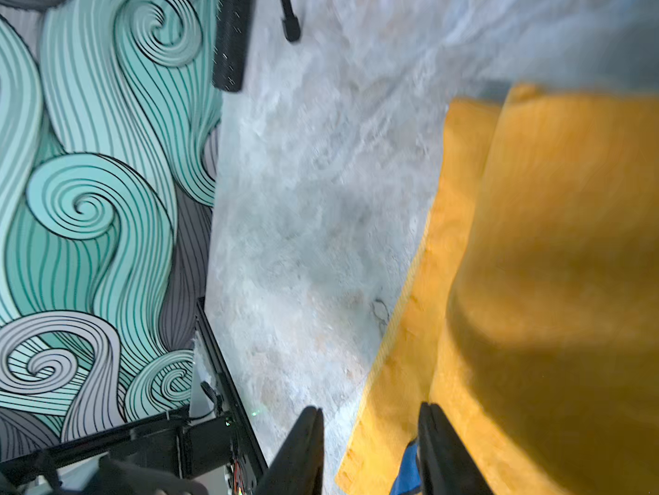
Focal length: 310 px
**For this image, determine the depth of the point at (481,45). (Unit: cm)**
~15.9 centimetres

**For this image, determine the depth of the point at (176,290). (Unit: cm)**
~72.1 centimetres

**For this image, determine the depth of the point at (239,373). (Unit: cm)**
~49.9 centimetres

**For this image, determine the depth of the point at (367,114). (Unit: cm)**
~23.9 centimetres

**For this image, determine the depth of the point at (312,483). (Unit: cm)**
~7.9 centimetres

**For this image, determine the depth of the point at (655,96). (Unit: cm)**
~10.0 centimetres

